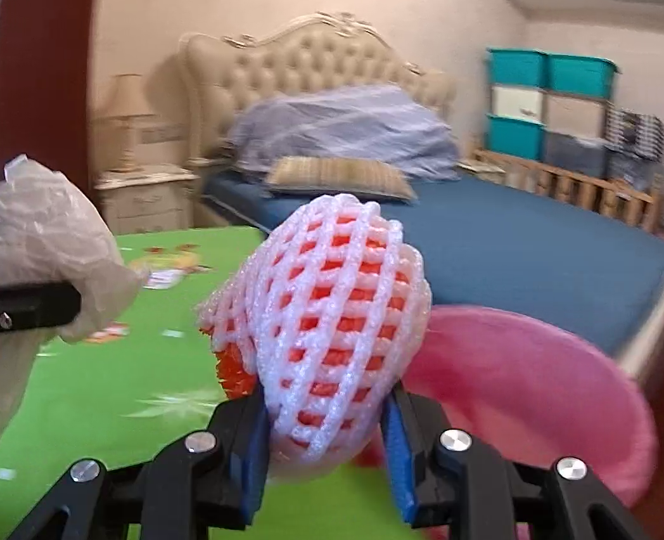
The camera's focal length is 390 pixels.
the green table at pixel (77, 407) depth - 0.24 m.
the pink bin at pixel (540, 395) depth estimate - 0.35 m.
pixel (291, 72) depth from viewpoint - 2.09 m.
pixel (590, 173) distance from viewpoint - 2.50 m.
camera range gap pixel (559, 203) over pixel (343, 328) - 1.77 m.
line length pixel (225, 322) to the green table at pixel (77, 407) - 0.22 m.
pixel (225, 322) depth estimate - 0.12 m.
